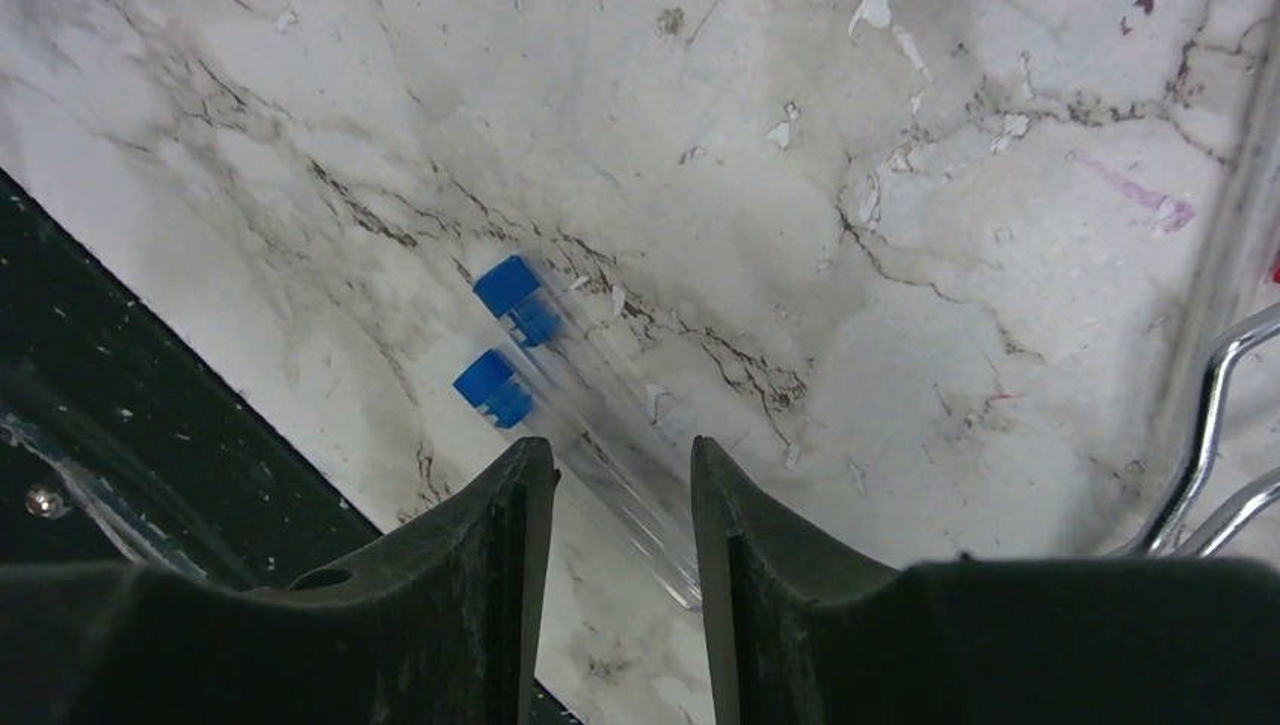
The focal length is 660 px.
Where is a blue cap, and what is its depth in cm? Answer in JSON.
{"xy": [486, 384], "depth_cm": 15.6}
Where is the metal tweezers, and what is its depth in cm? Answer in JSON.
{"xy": [1158, 521], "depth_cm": 14.1}
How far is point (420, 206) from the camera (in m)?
0.150
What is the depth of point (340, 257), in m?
0.159
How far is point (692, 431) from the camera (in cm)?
15.7
